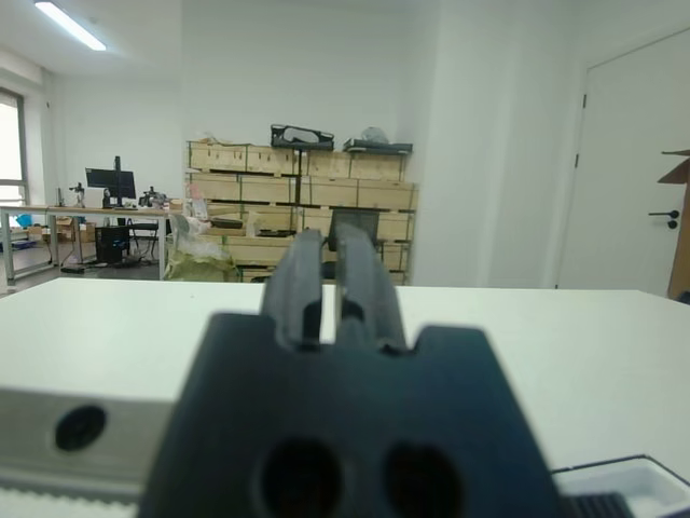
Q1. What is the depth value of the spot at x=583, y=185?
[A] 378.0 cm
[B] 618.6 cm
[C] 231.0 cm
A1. [C] 231.0 cm

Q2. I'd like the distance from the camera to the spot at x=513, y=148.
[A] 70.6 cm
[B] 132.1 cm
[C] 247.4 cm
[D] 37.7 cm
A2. [C] 247.4 cm

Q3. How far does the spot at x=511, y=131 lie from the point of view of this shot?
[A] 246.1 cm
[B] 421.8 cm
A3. [A] 246.1 cm

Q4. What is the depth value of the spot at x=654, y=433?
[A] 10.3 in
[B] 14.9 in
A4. [A] 10.3 in

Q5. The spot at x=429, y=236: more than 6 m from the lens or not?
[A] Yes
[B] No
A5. [B] No

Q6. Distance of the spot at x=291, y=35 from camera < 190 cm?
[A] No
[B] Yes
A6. [A] No

